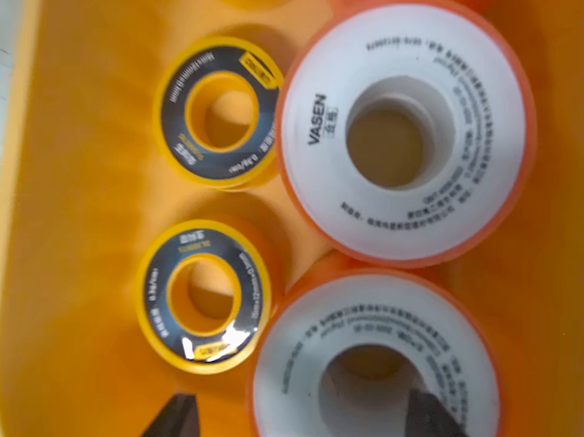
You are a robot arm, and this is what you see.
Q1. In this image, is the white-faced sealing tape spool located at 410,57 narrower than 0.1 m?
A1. Yes

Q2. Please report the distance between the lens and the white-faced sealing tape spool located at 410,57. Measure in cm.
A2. 11.0 cm

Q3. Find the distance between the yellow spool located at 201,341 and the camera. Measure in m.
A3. 0.146 m

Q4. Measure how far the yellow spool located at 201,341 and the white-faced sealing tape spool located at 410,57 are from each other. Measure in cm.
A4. 11.3 cm

